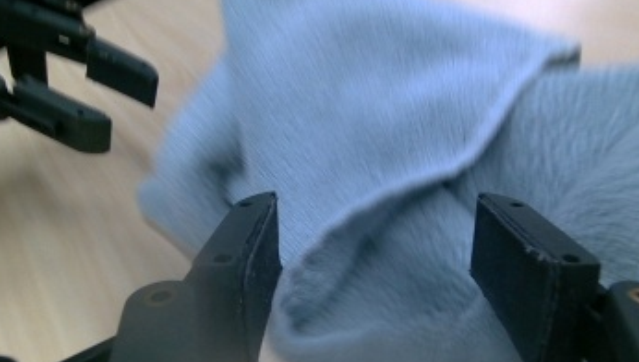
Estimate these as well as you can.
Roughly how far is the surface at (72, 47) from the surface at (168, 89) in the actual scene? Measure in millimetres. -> 111 mm.
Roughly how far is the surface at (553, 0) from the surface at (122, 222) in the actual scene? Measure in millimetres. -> 346 mm.
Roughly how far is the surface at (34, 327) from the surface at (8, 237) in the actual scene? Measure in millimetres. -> 81 mm.
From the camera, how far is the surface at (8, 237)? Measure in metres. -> 0.263 m.
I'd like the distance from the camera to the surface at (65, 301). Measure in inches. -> 8.6 in.
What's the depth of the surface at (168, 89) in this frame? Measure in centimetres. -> 33.4 cm.
